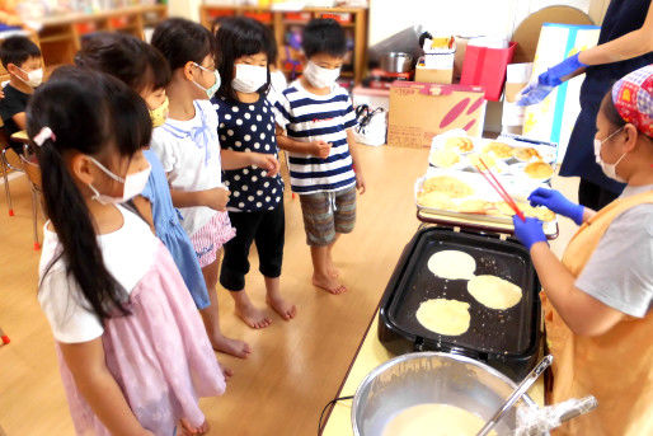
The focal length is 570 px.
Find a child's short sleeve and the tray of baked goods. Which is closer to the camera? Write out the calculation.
Child's short sleeve: pixel (67, 309), depth ≈ 102.4 cm
Tray of baked goods: pixel (477, 201), depth ≈ 160.2 cm
Compare the depths: 102.4 < 160.2
Closer to the camera: child's short sleeve
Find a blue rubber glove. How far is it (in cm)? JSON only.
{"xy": [549, 80], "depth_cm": 177.4}
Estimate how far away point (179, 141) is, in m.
1.483
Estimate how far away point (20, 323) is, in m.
2.140
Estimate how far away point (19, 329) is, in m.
2.106
